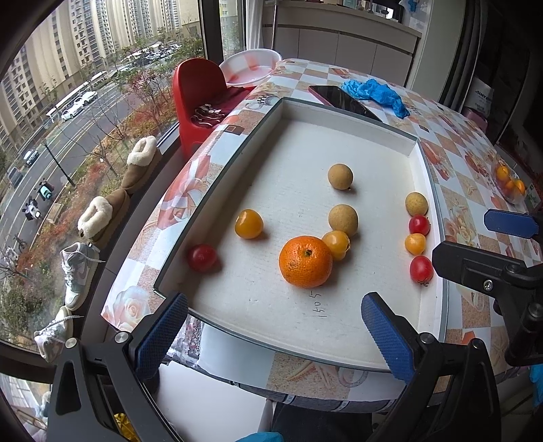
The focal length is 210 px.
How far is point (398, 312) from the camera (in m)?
0.144
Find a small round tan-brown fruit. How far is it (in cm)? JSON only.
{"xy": [342, 217], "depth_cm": 16.2}
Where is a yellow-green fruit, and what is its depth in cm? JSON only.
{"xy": [415, 201], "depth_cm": 18.1}
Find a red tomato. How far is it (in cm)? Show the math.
Pixel: (202, 255)
Edges: (190, 268), (211, 247)
Size in pixels = √((211 − 190)² + (268 − 247)²) = 30 px
Physical size ≈ 2.3 cm
Depth = focal length × physical size / size in pixels = 210 × 2.3 / 30 = 16.1 cm
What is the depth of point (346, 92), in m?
0.356
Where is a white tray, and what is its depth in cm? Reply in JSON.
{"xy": [276, 174], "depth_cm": 21.4}
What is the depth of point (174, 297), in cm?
9.5
